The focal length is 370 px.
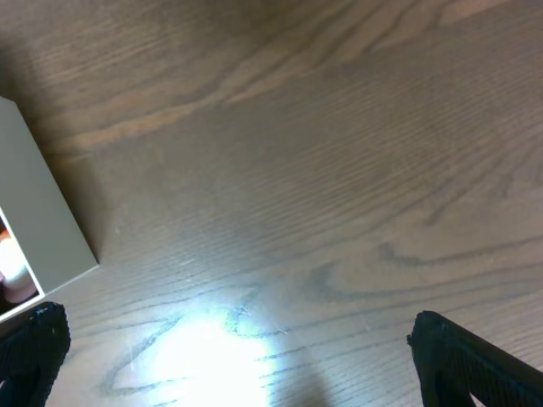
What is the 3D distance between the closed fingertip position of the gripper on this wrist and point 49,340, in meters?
0.046

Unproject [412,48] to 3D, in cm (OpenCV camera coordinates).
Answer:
(13.6, -15.1, 36.8)

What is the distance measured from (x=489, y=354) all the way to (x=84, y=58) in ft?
1.286

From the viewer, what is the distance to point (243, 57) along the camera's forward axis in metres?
0.356

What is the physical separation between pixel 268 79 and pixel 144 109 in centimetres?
12.5

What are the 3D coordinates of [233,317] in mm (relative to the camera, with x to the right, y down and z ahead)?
(-38, 113, 362)

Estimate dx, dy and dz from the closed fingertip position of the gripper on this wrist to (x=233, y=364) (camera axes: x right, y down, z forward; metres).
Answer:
(-0.029, 0.126, 0.269)

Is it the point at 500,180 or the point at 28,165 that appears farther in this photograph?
the point at 500,180

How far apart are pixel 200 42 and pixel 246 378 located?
1.099ft

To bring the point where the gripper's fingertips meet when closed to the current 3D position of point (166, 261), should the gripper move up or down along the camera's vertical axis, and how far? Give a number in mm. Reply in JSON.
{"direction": "down", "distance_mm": 23}

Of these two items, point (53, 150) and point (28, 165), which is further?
point (53, 150)

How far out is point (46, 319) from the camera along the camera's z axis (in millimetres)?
84

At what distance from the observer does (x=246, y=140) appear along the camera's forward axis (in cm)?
35.8

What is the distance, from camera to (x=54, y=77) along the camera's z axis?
34.2 cm

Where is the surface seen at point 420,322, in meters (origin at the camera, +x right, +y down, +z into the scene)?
(0.038, 0.030, 0.097)

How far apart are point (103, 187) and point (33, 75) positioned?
0.132 metres

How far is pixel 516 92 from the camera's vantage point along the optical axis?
0.377 metres

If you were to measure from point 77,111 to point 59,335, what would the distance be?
31.4cm

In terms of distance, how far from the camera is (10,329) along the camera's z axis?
0.075m

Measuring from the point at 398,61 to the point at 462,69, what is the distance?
0.203 feet

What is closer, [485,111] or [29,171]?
[29,171]

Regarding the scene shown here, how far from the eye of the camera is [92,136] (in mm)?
346

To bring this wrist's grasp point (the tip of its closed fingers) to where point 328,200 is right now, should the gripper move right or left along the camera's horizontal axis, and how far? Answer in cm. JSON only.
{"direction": "right", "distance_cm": 6.4}

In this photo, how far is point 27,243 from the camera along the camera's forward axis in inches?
10.13

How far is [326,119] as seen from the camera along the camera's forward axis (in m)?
0.364
